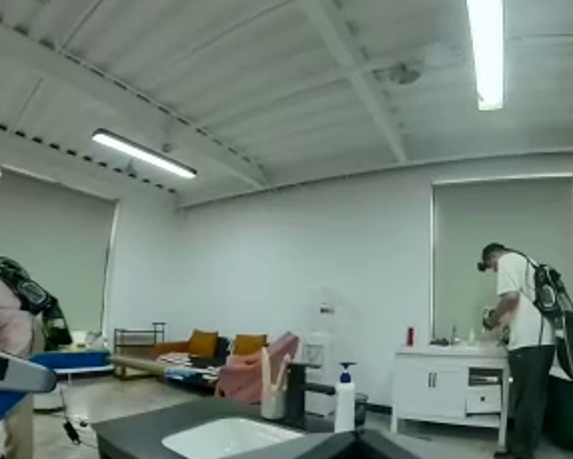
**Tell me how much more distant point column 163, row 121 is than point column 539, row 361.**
About 1.5 m

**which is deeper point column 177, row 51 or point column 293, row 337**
Point column 293, row 337

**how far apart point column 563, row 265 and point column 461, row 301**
About 1.1 m

